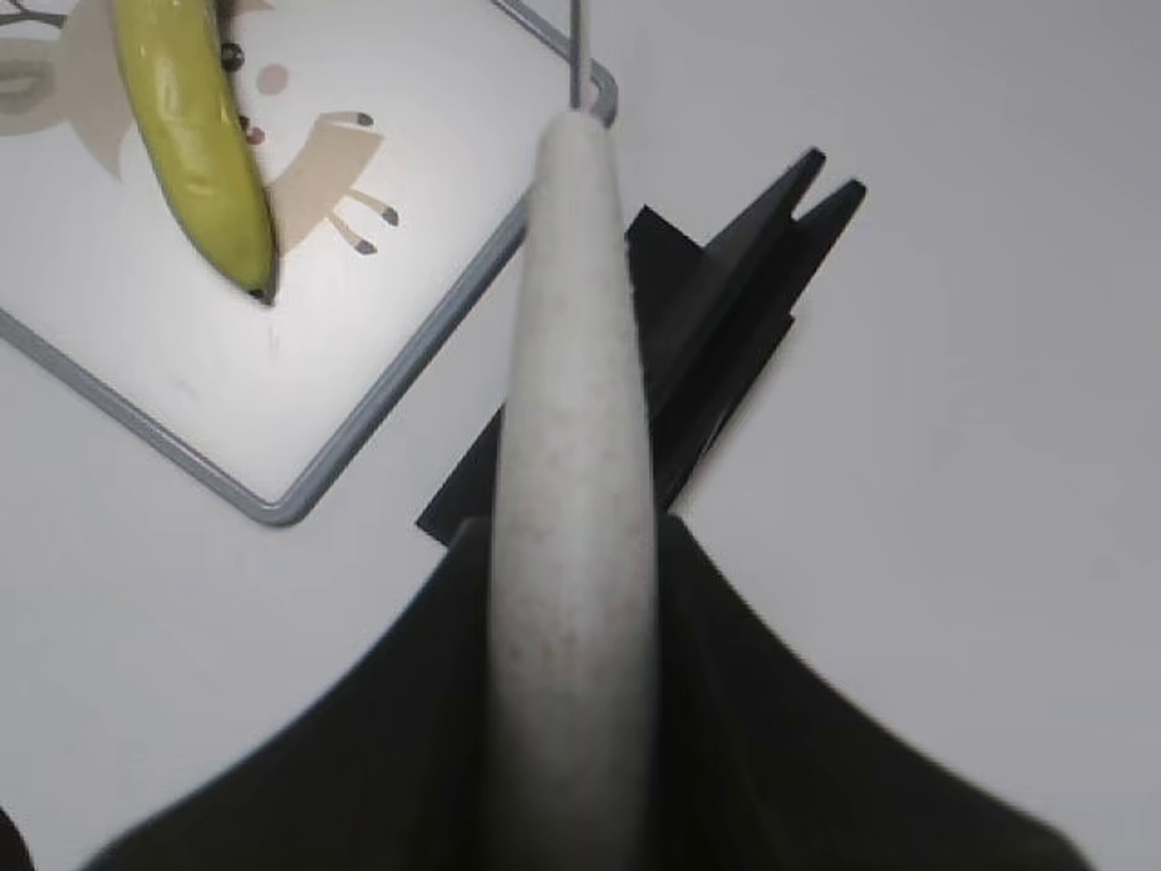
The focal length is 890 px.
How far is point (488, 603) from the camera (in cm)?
9.5
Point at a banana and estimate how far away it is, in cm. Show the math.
Location: (167, 37)
Endpoints: (153, 161), (243, 138)
Size in pixels = sqrt((243 - 153)**2 + (161 - 138)**2) = 93 px
True size ~ 3.1 cm
Depth = focal length * true size / size in pixels = 890 * 3.1 / 93 = 29.7 cm
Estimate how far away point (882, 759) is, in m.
0.068
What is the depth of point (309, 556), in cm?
33.5
